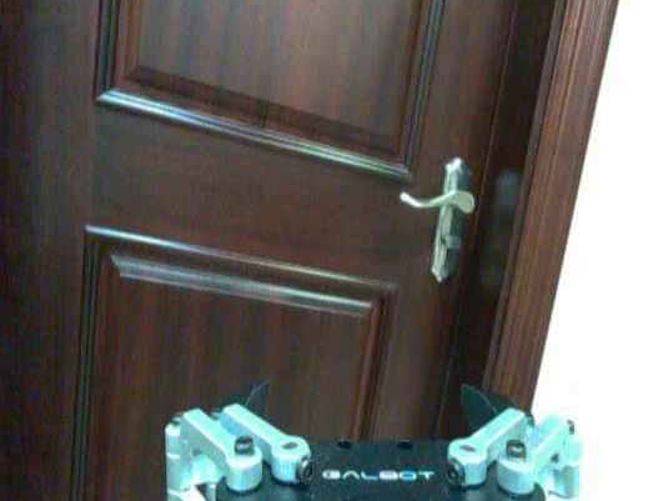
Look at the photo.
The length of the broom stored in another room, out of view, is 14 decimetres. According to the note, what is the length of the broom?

The broom is 14 decimetres long.

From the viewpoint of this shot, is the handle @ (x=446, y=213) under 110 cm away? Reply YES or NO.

YES.

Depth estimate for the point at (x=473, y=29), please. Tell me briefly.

62.0 cm, roughly.

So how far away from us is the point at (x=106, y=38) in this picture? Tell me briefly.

Close to 54.0 cm.

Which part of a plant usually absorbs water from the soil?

The roots usually absorb water from the soil.

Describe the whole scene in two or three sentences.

A dark brown panelled door with a silver lever handle fills most of the view, with a matching frame and a white wall to its right. At the bottom is a robot gripper with pale metallic linkages and a black body marked GALBOT.

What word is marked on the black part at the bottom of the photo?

GALBOT

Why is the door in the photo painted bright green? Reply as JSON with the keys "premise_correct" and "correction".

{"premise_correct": false, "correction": "The door is not bright green; it is dark reddish brown."}

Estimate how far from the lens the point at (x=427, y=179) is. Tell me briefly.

Approximately 64.5 cm.

